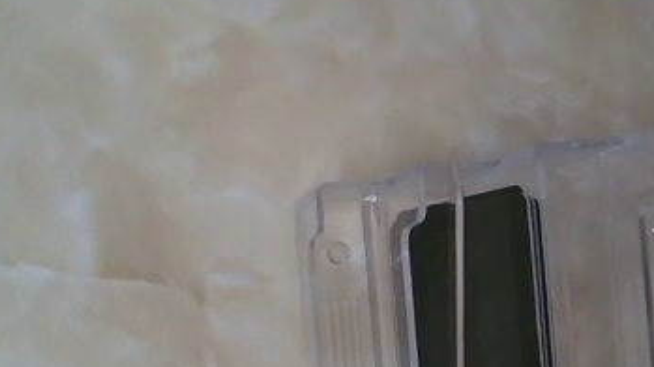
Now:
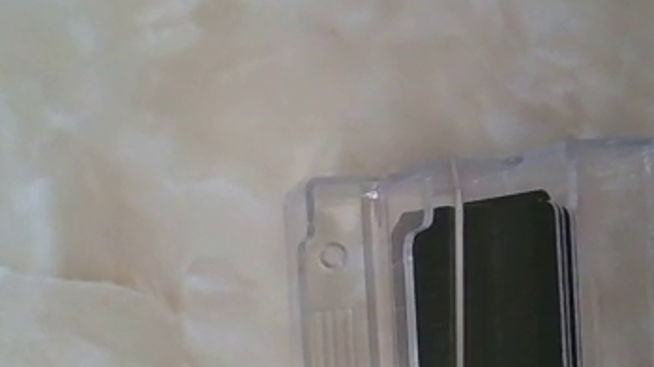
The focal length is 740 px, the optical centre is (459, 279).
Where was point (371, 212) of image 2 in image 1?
[371, 213]
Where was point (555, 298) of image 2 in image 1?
[529, 273]
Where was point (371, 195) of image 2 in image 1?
[370, 199]
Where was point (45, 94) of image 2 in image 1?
[85, 117]
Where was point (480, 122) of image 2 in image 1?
[464, 133]
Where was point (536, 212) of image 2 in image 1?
[512, 205]
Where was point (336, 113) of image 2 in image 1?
[337, 128]
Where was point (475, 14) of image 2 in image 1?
[457, 39]
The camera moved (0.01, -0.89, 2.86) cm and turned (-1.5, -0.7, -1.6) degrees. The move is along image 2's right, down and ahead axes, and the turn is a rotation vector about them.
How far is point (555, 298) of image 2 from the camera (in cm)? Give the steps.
In image 1: (529, 273)
Lens distortion: small
With the camera's turn undone = (529, 273) rotated by (1.5, 0.7, 1.6) degrees = (539, 256)
Parallax in y = 256 − 298 = -42 px
Pixels from centre = 256 − 279 = -23 px
Depth = (focal length × move down − pixels from centre × move ahead) / parallax = (740 × (-0.89) − (-23) × 2.86) / (-42) = (-658.6 − (-65.78)) / (-42) = -592.82 / (-42) = 14.1 cm
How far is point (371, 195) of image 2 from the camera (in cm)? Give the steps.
In image 1: (370, 199)
Lens distortion: small
With the camera's turn undone = (370, 199) rotated by (1.5, 0.7, 1.6) degrees = (381, 177)
Parallax in y = 177 − 195 = -18 px
Pixels from centre = 177 − 279 = -102 px
Depth = (focal length × move down − pixels from centre × move ahead) / parallax = (740 × (-0.89) − (-102) × 2.86) / (-18) = (-658.6 − (-291.72)) / (-18) = -366.88 / (-18) = 20.4 cm
